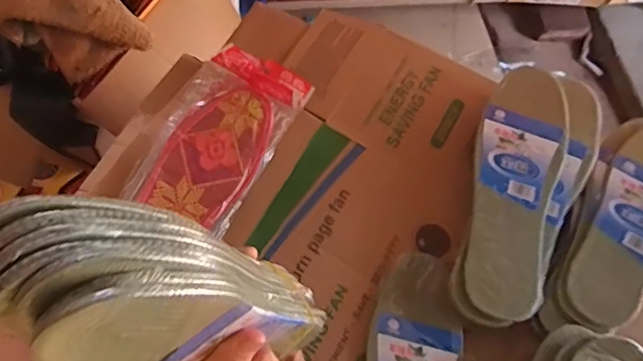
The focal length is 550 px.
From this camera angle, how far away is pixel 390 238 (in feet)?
1.778

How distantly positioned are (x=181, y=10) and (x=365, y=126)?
44.6 centimetres

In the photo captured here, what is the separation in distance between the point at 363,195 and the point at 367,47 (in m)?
0.174

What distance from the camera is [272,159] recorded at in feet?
1.794

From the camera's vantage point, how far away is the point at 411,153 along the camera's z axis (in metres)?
0.580

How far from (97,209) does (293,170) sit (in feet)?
1.119

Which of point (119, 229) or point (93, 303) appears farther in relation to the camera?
point (119, 229)

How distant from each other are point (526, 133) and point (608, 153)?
8.4 cm

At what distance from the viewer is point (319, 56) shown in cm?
60.6

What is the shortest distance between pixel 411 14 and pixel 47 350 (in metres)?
1.224

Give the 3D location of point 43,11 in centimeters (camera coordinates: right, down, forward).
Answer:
(-35.2, -21.4, 64.7)

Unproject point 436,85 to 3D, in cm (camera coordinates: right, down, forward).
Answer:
(12.2, -10.4, 61.3)

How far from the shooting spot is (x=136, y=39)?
28.04 inches

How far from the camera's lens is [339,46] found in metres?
0.614

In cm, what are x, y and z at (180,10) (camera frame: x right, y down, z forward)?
(-22.9, -27.6, 85.8)

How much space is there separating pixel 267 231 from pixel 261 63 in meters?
0.181

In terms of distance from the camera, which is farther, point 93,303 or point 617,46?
point 617,46

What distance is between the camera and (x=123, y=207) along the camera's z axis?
0.765 ft

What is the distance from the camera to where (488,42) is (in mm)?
1238

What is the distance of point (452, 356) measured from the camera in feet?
1.661

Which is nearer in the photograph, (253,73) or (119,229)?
(119,229)

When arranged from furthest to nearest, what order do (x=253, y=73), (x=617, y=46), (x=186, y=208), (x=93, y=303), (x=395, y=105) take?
1. (x=617, y=46)
2. (x=395, y=105)
3. (x=253, y=73)
4. (x=186, y=208)
5. (x=93, y=303)

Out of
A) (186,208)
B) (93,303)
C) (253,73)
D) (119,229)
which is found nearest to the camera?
(93,303)
